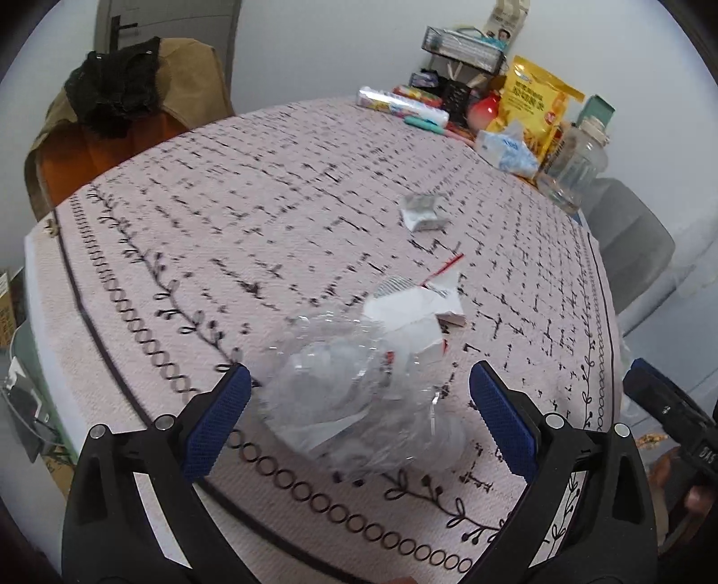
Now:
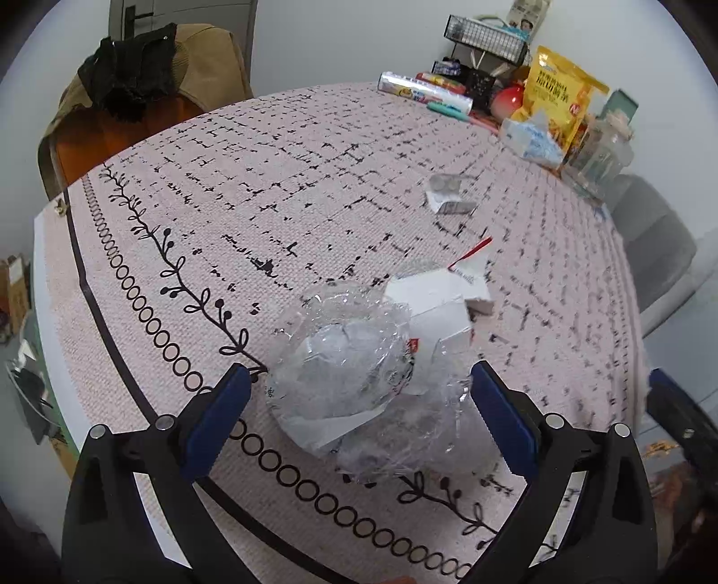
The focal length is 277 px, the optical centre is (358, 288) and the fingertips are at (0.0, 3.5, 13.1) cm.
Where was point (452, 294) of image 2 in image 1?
[424, 310]
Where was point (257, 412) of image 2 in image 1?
[252, 423]
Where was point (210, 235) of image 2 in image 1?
[198, 258]
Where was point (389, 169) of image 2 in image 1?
[366, 188]
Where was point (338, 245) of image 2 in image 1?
[319, 267]
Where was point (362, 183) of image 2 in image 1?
[341, 204]
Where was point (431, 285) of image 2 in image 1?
[404, 303]
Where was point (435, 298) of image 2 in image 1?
[409, 315]
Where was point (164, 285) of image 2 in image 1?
[158, 308]
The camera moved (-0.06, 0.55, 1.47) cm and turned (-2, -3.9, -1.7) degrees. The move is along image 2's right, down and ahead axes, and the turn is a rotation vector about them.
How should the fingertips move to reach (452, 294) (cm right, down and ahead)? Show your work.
Same point in image 1: (424, 310)
Lens distortion: small
Without the rotation = (424, 310) rotated by (2, 3.9, 1.7) degrees = (444, 303)
Shift in y = 303 − 294 = 9 px, too small to triangulate
Depth by eye ≈ 13.9 cm
Right of the camera ≈ 4.9 cm
Down from the camera ≈ 0.3 cm
From the fingertips = (right, down, depth) − fingertips = (4.9, 0.3, 13.9) − (0.0, 3.5, 13.1) = (4.9, -3.2, 0.8) cm
Is that point where the fingertips would close? no
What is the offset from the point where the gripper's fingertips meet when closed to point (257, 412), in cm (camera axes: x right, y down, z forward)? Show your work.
Same point in image 1: (252, 423)
Lens distortion: too large to triangulate
Depth by eye ≈ 11.4 cm
Right of the camera ≈ -4.7 cm
Down from the camera ≈ 5.9 cm
From the fingertips = (right, down, depth) − fingertips = (-4.7, 5.9, 11.4) − (0.0, 3.5, 13.1) = (-4.7, 2.4, -1.7) cm
Is that point where the fingertips would close? no
